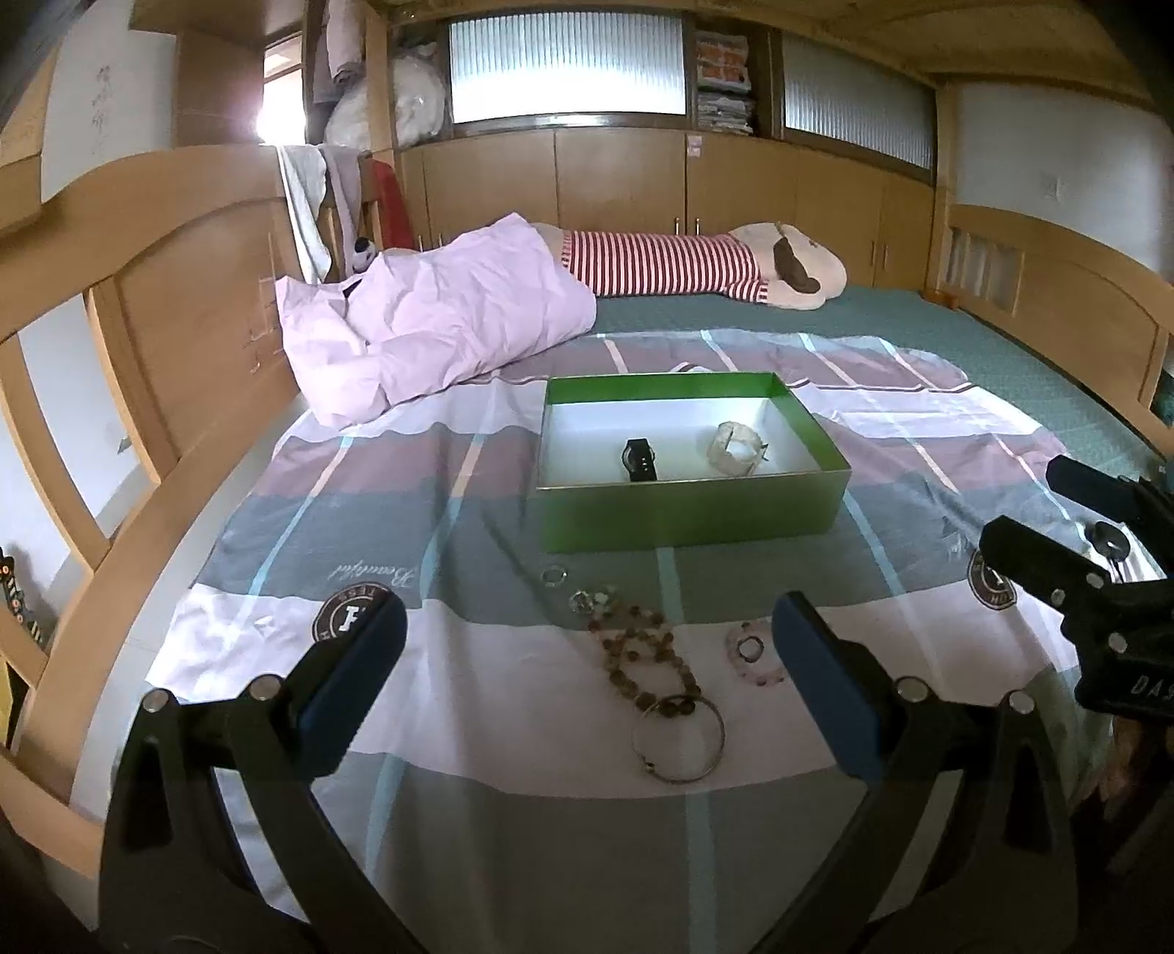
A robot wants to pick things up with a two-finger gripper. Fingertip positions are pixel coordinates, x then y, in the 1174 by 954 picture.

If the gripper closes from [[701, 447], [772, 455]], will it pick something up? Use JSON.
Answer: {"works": true}

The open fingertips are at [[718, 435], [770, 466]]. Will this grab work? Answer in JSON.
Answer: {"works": true}

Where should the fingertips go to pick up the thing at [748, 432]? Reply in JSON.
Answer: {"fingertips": [[700, 445], [773, 459]]}

